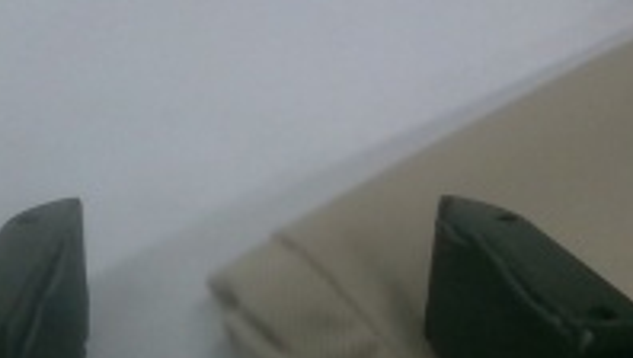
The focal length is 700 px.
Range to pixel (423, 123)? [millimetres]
161
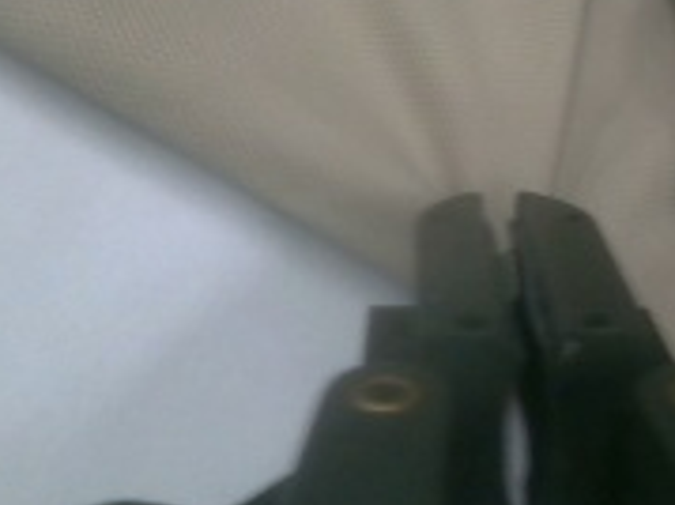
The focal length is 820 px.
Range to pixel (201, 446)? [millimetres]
110
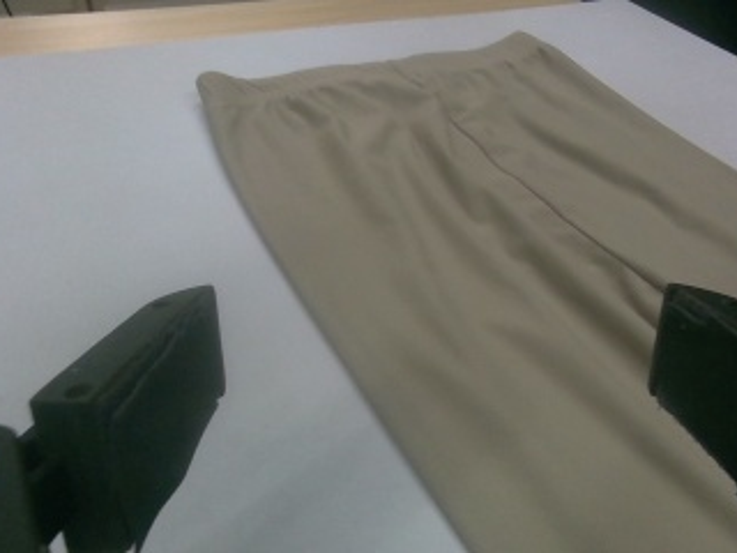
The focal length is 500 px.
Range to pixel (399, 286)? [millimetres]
206
